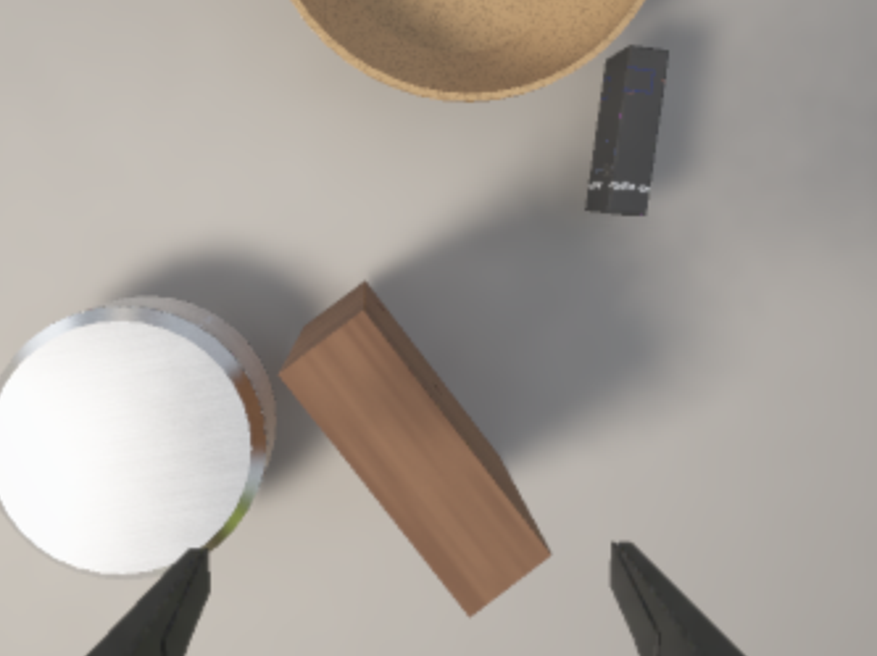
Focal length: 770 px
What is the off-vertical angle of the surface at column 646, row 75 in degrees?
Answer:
90
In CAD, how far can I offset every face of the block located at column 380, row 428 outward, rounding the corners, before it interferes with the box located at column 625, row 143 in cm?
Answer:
7.6
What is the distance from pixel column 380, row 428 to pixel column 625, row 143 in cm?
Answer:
12.0
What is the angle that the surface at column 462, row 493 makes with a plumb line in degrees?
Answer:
90
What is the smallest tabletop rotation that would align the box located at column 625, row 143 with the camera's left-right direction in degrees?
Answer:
83
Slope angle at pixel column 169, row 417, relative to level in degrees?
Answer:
0
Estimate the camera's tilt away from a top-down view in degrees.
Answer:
10
